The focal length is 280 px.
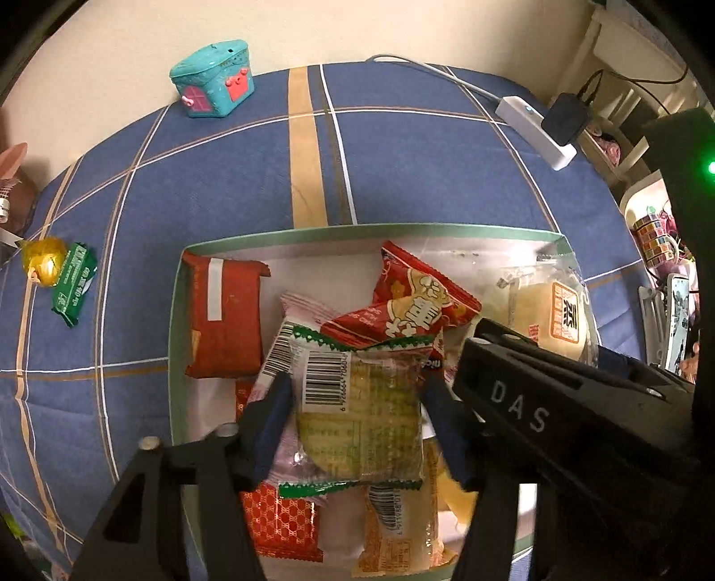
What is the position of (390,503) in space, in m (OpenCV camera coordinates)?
(0.017, 0.095, 0.109)

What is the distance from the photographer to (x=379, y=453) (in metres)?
0.09

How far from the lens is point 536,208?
0.704 feet

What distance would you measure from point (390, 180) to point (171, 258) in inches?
7.47

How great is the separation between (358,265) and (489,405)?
0.13 m

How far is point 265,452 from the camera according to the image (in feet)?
0.23

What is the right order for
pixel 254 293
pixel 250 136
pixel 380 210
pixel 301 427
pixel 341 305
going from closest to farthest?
pixel 301 427 < pixel 254 293 < pixel 341 305 < pixel 380 210 < pixel 250 136

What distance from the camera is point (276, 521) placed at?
0.12 metres

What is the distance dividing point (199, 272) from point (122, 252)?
0.454ft

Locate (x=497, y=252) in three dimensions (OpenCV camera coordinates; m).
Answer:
(0.111, -0.043, 0.194)

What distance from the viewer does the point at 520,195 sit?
21.7cm

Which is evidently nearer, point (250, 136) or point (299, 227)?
point (299, 227)

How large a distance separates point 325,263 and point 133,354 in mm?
168

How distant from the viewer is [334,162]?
21.2 centimetres

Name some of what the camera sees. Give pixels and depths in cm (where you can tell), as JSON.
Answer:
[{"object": "green packet", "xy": [74, 288]}, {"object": "blue plaid desk", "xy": [402, 170], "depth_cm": 21.3}, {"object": "red cartoon packet", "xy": [418, 304], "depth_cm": 12.9}, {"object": "gold-wrapped sweet", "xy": [43, 259]}, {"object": "clear cracker packet", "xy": [357, 415]}, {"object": "teal toy house", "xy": [213, 79]}]

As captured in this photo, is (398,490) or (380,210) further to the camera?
(380,210)

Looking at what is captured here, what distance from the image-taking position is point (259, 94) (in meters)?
0.25

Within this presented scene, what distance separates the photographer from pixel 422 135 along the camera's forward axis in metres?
0.23
